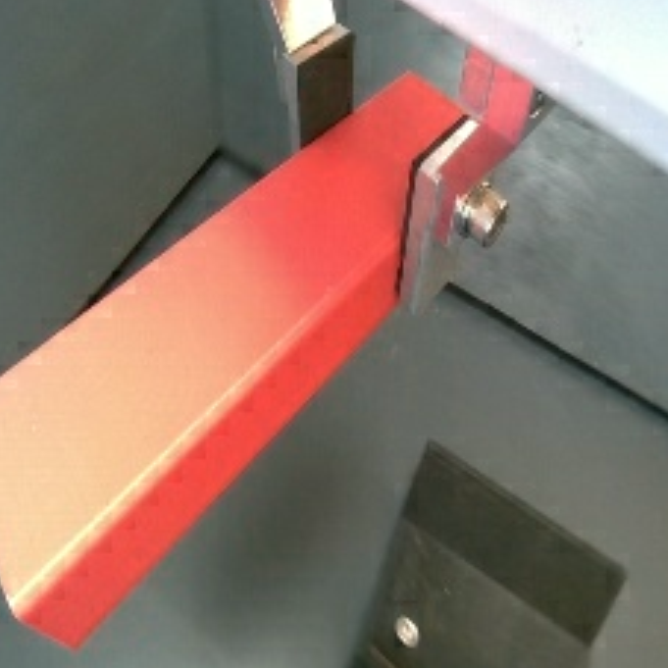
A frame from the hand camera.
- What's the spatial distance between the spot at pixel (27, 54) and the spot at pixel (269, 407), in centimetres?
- The distance is about 30.3 centimetres.
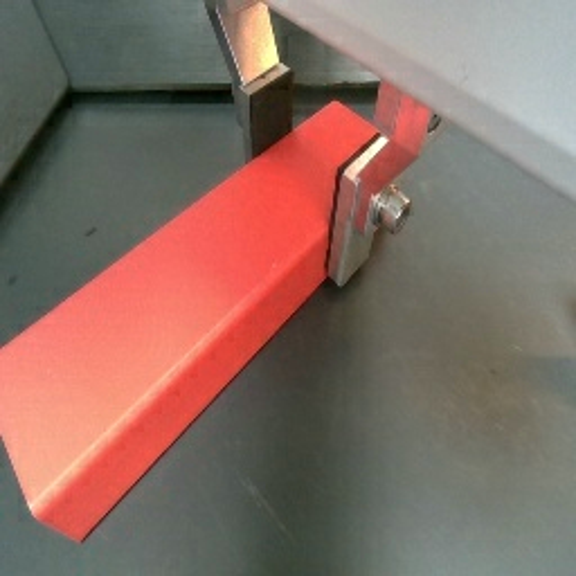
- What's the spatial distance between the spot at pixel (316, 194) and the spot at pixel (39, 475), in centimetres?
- The distance is about 11.6 centimetres.
